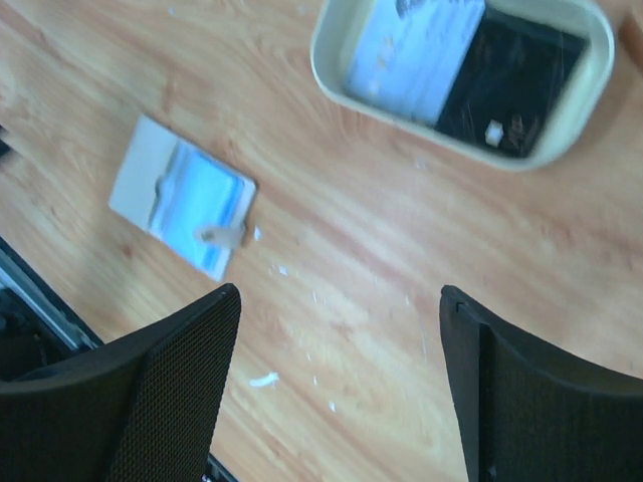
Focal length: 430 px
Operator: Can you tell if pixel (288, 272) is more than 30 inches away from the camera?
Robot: No
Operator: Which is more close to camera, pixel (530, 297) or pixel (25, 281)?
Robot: It looks like pixel (530, 297) is nearer.
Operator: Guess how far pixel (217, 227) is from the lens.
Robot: About 14.9 inches.
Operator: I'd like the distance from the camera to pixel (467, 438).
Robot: I'd estimate 4.3 inches.
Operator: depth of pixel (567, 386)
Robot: Somewhere near 2.4 inches.
